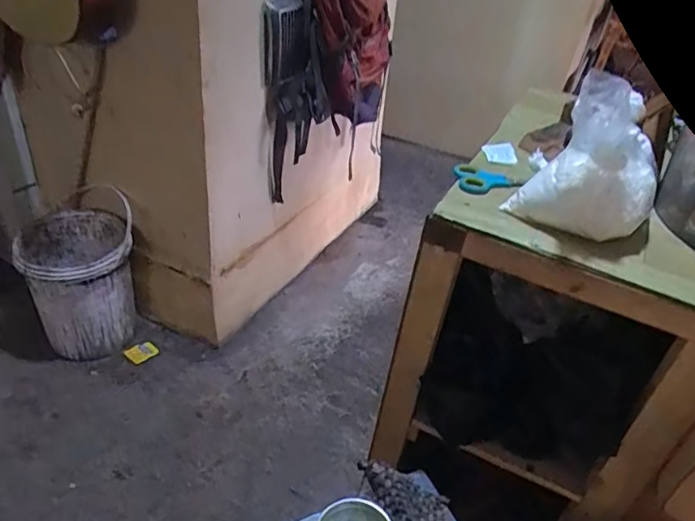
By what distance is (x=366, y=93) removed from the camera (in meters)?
1.776

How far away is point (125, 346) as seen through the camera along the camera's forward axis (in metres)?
1.643

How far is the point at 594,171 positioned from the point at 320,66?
122.4cm

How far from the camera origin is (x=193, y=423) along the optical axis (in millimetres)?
1500

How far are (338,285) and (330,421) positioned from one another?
1.870 feet

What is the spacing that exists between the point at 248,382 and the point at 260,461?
0.896 feet

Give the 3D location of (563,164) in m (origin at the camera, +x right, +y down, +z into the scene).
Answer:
(0.232, -0.104, 0.607)

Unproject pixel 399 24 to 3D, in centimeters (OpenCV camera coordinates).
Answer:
(24.3, -109.3, 261.0)

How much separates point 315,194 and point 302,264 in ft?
0.945

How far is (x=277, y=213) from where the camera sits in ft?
6.070

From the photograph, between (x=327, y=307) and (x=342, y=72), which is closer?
(x=342, y=72)

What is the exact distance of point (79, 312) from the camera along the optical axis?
4.779 feet

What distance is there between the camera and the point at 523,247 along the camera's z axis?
604 mm

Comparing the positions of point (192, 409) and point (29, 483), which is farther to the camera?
point (192, 409)

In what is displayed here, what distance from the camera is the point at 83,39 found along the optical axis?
124.7 cm

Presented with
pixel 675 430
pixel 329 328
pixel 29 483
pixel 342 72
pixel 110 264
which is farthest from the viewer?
pixel 329 328

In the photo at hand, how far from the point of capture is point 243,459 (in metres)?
1.442

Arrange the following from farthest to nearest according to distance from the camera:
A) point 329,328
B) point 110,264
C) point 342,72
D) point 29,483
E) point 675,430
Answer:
point 329,328
point 342,72
point 110,264
point 29,483
point 675,430

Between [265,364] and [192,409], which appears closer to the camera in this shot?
[192,409]

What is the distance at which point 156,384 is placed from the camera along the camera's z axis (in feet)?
5.221

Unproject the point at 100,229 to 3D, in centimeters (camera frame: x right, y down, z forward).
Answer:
(-68.5, -8.7, 156.2)

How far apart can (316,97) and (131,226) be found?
2.130 feet

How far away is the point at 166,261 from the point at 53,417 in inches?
19.28
